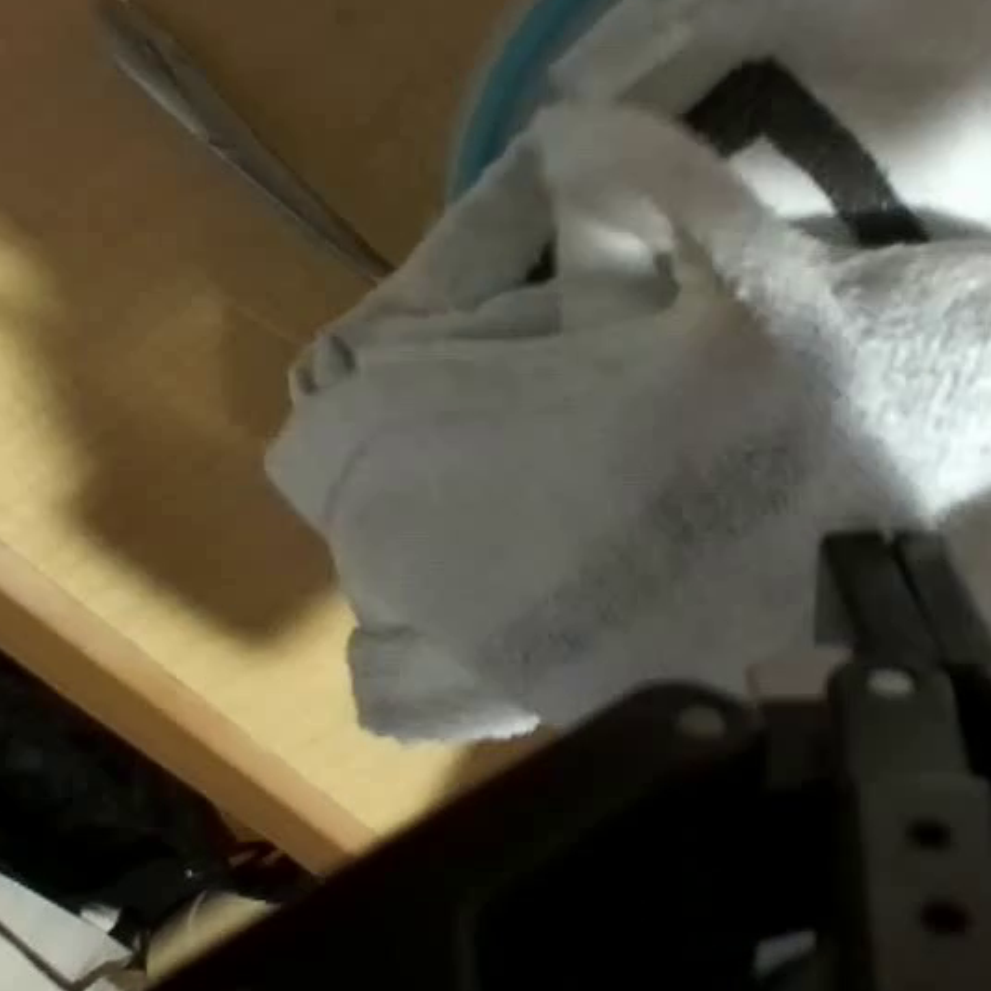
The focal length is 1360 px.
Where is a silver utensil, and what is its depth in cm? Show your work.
Location: (235, 136)
Endpoints: (97, 1), (347, 263)
Size in pixels = sqrt((347 - 97)**2 + (263 - 1)**2) = 362 px
Real size ~ 8.6 cm
Depth = focal length * real size / size in pixels = 1360 * 8.6 / 362 = 32.3 cm
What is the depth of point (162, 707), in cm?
47.1
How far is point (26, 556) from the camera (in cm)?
42.6
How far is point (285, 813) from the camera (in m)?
0.521
